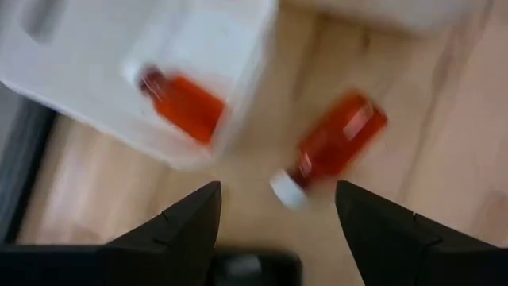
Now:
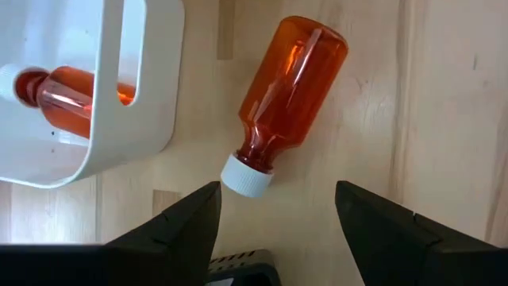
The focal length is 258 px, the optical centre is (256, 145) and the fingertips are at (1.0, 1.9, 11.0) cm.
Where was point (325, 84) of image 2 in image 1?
[364, 142]
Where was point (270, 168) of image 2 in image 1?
[308, 186]
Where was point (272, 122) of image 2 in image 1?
[319, 156]
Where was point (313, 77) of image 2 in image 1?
[358, 136]
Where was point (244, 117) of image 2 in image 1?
[302, 148]
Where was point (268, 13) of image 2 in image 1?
[336, 77]
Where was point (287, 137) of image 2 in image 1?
[328, 170]
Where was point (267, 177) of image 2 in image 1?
[305, 193]
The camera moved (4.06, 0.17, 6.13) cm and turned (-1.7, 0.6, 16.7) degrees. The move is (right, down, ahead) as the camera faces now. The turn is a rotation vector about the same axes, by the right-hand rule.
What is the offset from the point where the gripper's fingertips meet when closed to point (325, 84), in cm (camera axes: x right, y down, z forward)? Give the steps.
Same point in image 1: (364, 142)
Lens distortion: small
Without the rotation = (364, 142) rotated by (1.7, -0.6, -16.7) degrees = (355, 104)
Shift in x = 355 − 325 = 30 px
Pixels from centre = 355 − 256 = 99 px
Depth = (focal length × move right − pixels from centre × move ahead) / shift = (258 × 4.06 − 99 × 6.13) / 30 = (1047.48 − 606.87) / 30 = 440.61 / 30 = 14.7 cm
Right of the camera = (x − centre x) × depth / focal length = (325 − 256) × 14.7 / 258 = 3.9 cm
Down from the camera = (y − centre y) × depth / focal length = (84 − 145) × 14.7 / 258 = -3.5 cm
From the fingertips = (right, down, depth) − fingertips = (3.9, -3.5, 14.7) − (1.0, 1.9, 11.0) = (2.9, -5.4, 3.7) cm
If I closed now, would that point be between the fingertips? no
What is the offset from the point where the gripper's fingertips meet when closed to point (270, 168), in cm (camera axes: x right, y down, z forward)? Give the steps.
Same point in image 1: (308, 186)
Lens distortion: small
Without the rotation = (308, 186) rotated by (1.7, -0.6, -16.7) degrees = (313, 162)
Shift in x = 313 − 270 = 43 px
Pixels from centre = 313 − 256 = 57 px
Depth = (focal length × move right − pixels from centre × move ahead) / shift = (258 × 4.06 − 57 × 6.13) / 43 = (1047.48 − 349.41) / 43 = 698.07 / 43 = 16.2 cm
Right of the camera = (x − centre x) × depth / focal length = (270 − 256) × 16.2 / 258 = 0.9 cm
Down from the camera = (y − centre y) × depth / focal length = (168 − 145) × 16.2 / 258 = 1.4 cm
From the fingertips = (right, down, depth) − fingertips = (0.9, 1.4, 16.2) − (1.0, 1.9, 11.0) = (-0.1, -0.5, 5.2) cm
If I closed now, would that point be between the fingertips? no
